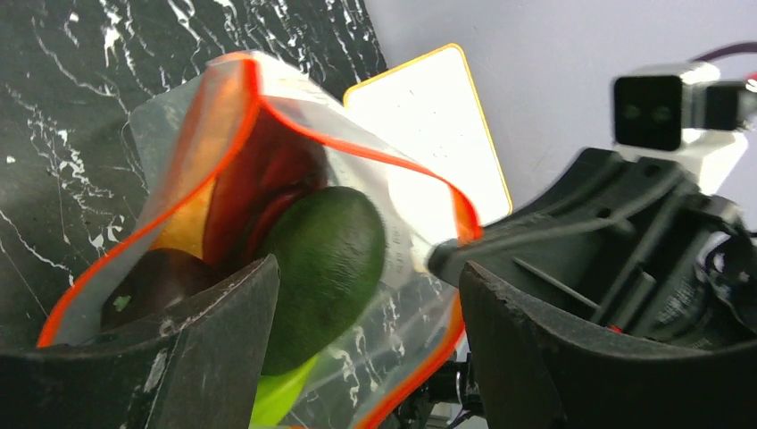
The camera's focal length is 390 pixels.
[request] Give me the fingertip distance to the dark green oval toy fruit @ (x=324, y=240). A rough figure will do. Write numbers in words.
[reply] Three centimetres
